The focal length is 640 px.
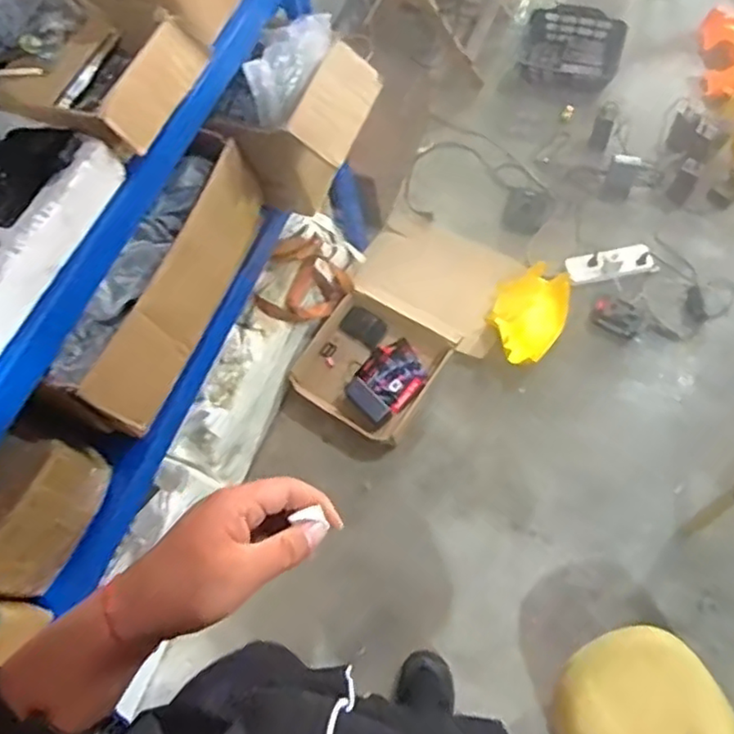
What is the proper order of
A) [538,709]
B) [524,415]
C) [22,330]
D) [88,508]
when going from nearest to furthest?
[22,330] < [88,508] < [538,709] < [524,415]

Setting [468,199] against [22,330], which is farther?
[468,199]

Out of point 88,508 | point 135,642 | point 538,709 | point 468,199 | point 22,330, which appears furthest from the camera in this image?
point 468,199

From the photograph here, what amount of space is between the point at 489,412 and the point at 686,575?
0.54 m

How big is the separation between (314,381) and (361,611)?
0.52 m

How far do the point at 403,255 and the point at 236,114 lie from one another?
681mm

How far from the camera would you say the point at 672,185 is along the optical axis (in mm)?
1597

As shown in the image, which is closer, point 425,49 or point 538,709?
point 538,709

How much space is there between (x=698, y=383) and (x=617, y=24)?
1088 millimetres

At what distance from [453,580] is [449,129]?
1.18 m

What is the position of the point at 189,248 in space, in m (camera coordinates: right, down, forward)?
(-0.252, -0.172, 0.938)

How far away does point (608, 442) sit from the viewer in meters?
1.46

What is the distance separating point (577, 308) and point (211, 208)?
0.96 metres

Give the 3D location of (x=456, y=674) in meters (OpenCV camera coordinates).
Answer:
(0.186, 0.623, 1.359)

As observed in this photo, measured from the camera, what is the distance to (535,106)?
70.79 inches

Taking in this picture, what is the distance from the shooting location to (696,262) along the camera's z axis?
1548mm

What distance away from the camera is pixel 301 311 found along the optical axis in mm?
1471

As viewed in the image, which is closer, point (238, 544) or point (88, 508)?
point (238, 544)

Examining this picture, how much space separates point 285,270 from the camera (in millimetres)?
1429

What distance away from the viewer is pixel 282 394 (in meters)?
1.53

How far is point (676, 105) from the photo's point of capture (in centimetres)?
166.7

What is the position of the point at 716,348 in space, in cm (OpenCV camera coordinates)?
(85.5, -4.3, 150.5)

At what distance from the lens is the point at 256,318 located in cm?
139.4
